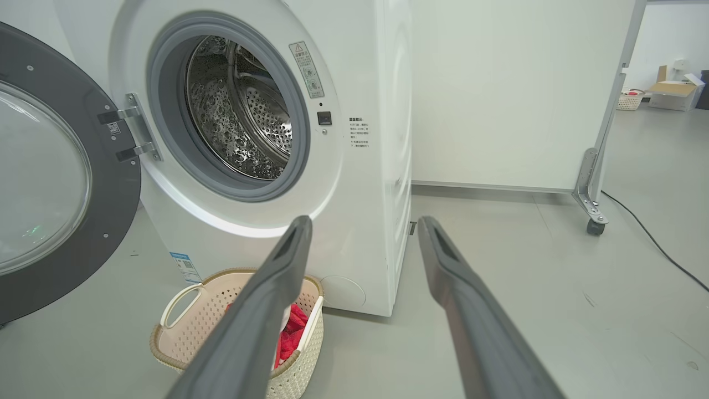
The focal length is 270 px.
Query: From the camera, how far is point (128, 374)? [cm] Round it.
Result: 58 centimetres
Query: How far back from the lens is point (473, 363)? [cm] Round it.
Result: 6 centimetres
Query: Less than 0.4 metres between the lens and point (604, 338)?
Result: Nope
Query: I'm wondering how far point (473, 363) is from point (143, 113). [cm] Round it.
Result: 70 centimetres
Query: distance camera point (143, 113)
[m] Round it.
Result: 0.54 metres
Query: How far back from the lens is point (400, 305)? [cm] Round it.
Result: 70 centimetres
